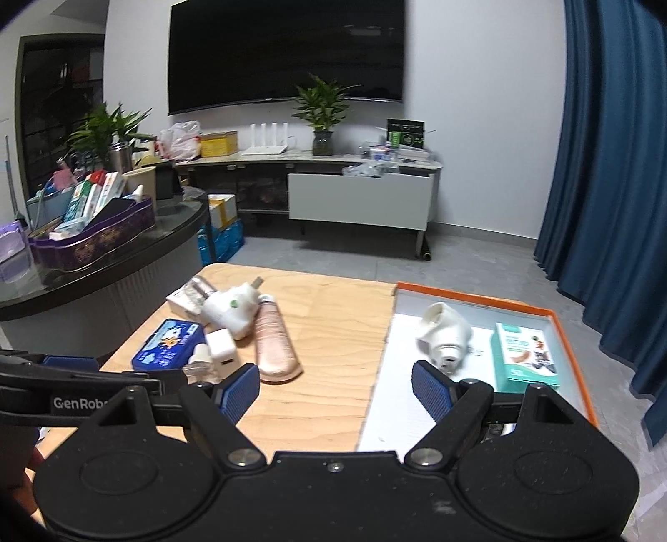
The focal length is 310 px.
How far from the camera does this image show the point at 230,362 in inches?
12.10

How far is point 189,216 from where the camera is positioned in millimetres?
616

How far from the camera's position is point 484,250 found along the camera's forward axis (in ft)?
5.273

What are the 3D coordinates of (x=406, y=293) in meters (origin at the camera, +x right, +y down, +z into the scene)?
(0.093, -0.001, 0.408)

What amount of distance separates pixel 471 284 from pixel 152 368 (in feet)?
4.192

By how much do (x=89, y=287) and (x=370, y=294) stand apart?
46.5cm

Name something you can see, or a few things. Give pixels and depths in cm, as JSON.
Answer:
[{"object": "white plug", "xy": [444, 337], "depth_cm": 32.2}, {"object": "orange tray", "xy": [577, 375], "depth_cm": 25.9}, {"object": "teal box", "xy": [522, 356], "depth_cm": 30.5}]

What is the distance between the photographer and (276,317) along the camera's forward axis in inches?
14.73

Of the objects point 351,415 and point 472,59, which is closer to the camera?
point 351,415

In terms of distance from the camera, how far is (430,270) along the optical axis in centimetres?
137.4

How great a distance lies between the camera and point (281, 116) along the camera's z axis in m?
1.509

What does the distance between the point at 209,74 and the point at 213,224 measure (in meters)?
1.002

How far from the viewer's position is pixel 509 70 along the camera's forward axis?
113.9 centimetres

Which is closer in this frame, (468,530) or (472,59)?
(468,530)

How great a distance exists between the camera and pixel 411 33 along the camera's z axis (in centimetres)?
116.8

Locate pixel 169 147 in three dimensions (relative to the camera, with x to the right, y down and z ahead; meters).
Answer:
(-0.879, -0.776, 1.348)

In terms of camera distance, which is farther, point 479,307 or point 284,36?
point 284,36

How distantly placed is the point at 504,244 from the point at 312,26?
1.665 meters
